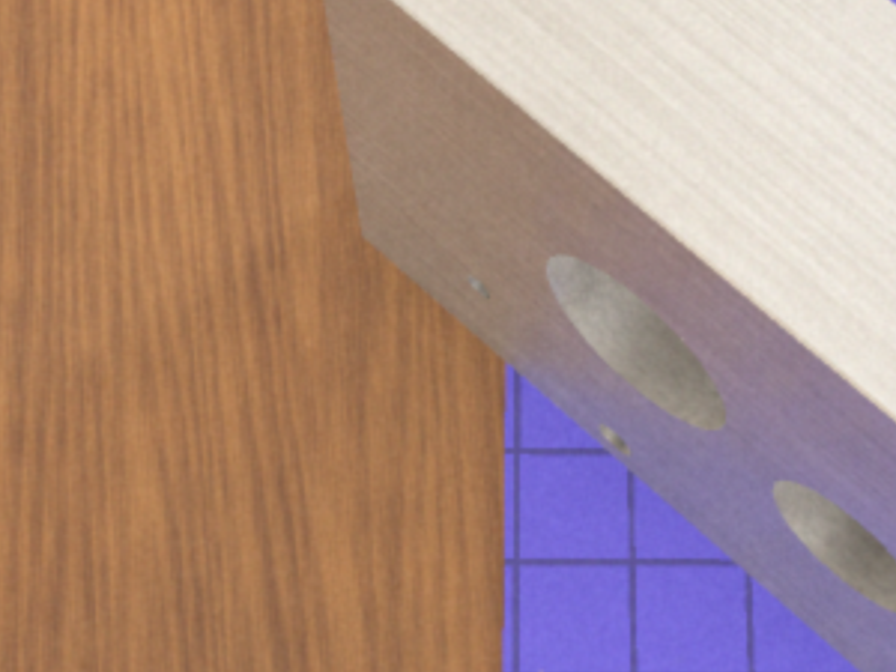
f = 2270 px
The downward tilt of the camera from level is 69 deg.
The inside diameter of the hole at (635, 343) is 3.4 centimeters.
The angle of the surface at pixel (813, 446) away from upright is 0 deg.
